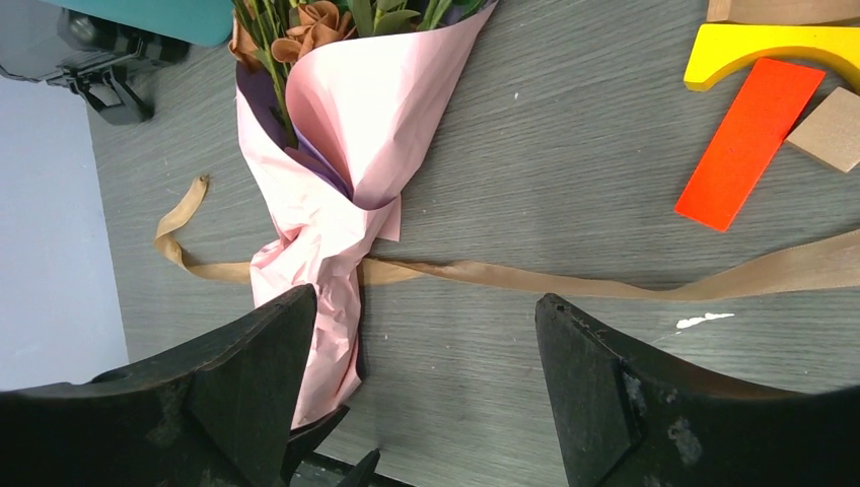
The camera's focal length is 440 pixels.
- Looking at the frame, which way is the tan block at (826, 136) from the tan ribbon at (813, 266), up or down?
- up
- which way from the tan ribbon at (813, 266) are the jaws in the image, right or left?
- left
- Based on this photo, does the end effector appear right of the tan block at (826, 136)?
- no
